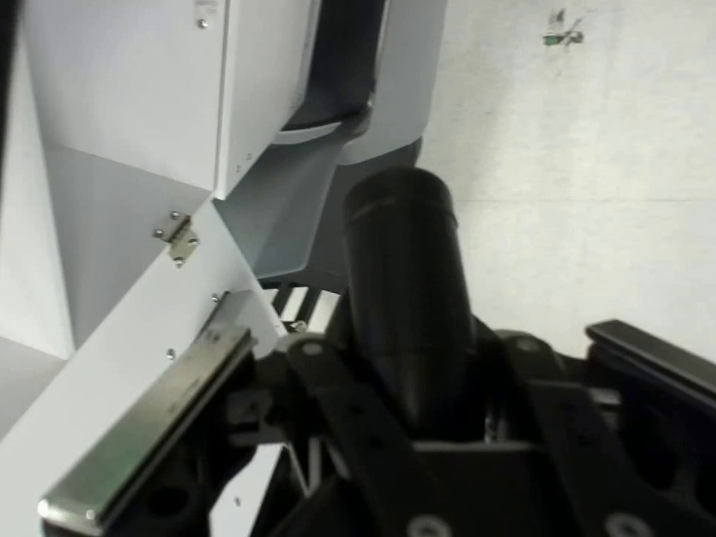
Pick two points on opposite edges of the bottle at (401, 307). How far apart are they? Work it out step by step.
Physical size ≈ 3.0 cm
Opposite edges: (351, 316), (468, 295)
Size in pixels = sqrt((468 - 351)^2 + (316 - 295)^2) = 119 px
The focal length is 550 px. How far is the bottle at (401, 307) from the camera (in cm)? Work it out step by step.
Distance from the camera = focal length * physical size / size in pixels = 550 * 3.0 / 119 = 13.9 cm
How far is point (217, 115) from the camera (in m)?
0.511
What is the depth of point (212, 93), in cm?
49.9
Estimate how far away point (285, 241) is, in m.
0.613
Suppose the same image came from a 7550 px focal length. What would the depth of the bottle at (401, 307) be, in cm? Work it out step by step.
Distance from the camera = focal length * physical size / size in pixels = 7550 * 3.0 / 119 = 190.3 cm
